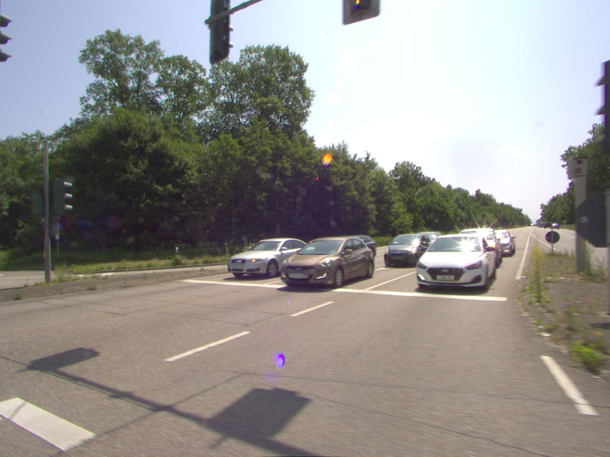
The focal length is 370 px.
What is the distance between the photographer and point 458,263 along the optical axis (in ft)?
31.3

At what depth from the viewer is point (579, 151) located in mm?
57670

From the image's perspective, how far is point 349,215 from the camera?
37.7m

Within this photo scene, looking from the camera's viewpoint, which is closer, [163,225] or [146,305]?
[146,305]

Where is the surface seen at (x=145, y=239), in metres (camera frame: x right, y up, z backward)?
(-11.78, -0.78, -27.50)

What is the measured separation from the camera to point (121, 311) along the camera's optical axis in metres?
8.06

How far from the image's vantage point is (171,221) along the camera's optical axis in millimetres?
28304

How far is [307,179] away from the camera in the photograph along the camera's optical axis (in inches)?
1289

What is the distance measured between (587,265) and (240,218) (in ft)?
92.6

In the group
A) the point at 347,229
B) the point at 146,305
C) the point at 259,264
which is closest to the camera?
the point at 146,305

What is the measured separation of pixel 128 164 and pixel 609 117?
28250 millimetres

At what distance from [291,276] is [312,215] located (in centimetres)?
2412

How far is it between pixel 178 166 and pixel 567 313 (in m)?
28.0

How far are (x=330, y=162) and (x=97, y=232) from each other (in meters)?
19.9

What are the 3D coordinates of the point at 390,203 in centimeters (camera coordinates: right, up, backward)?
(1125, 320, -4959)

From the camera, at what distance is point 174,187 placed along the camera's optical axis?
29.2 meters

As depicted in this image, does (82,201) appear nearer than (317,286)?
No

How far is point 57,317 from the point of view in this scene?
7.54m

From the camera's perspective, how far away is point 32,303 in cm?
926

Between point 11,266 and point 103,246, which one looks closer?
point 11,266

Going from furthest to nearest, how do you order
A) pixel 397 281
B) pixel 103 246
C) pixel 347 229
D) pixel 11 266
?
pixel 347 229 > pixel 103 246 > pixel 11 266 > pixel 397 281

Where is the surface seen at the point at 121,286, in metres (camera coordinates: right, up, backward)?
(-6.07, -1.86, -12.26)

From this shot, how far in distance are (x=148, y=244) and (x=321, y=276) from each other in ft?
69.9
